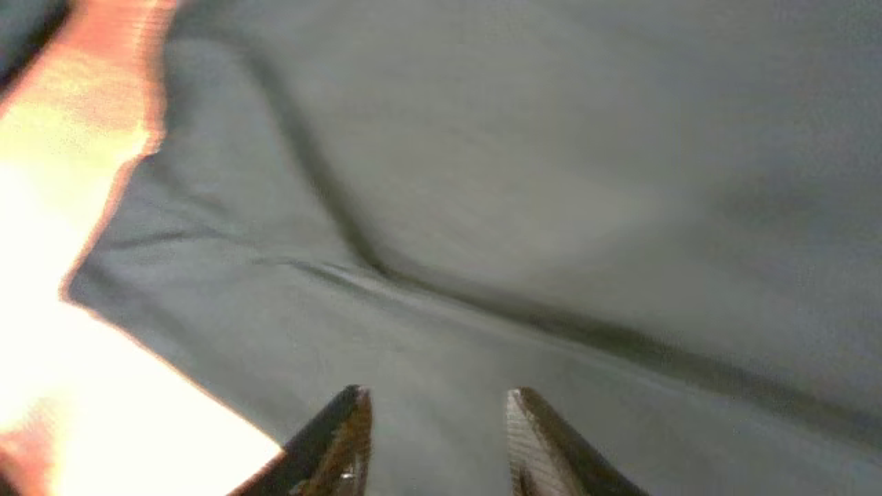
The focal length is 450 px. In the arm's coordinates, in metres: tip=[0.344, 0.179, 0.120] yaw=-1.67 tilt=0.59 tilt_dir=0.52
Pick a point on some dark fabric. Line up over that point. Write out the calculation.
Dark fabric: pixel (476, 199)
Going straight down, the gripper lands at: (534, 330)
Error right in the image ~ -0.030 m
Error up in the image ~ 0.064 m
Image right, in the arm's axes = (cos(yaw), sin(yaw)) = (cos(-1.67), sin(-1.67)) = (-0.099, -0.995)
Image up, in the arm's axes = (-sin(yaw), cos(yaw)) = (0.995, -0.099)
Move = error right * image right + error up * image up = -0.030 * (-0.099, -0.995) + 0.064 * (0.995, -0.099) = (0.067, 0.024) m
New position = tip + move = (0.344, 0.179) + (0.067, 0.024) = (0.411, 0.203) m
Distance to move = sqrt(0.067**2 + 0.024**2) = 0.071 m
Lined up before moving (within 0.02 m)? 0.071 >= 0.02, so no
